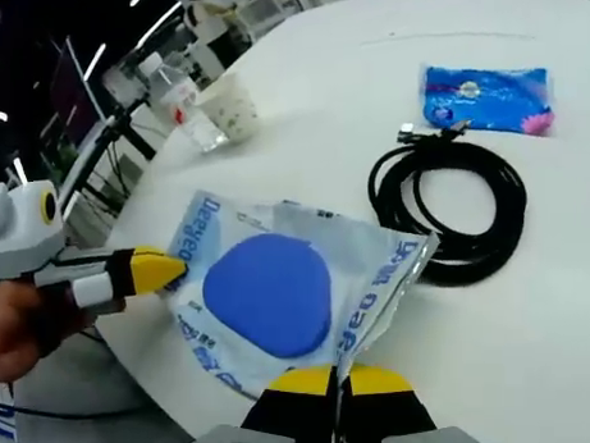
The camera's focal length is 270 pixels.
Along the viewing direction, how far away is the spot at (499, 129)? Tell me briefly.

From the viewpoint of this photo, the spot at (499, 129) is 0.176 meters away.

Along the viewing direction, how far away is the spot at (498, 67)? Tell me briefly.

From the viewpoint of this photo, the spot at (498, 67) is 0.217 meters away.

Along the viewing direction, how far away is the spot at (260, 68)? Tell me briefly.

From the viewpoint of this photo, the spot at (260, 68) is 0.545 meters away.

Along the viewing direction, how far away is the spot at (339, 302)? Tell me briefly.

From the viewpoint of this photo, the spot at (339, 302) is 0.133 meters away.

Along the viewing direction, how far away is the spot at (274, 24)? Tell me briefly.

From the viewpoint of this photo, the spot at (274, 24) is 2.284 meters away.

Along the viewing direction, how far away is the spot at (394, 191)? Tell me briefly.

From the viewpoint of this photo, the spot at (394, 191) is 0.184 meters away.

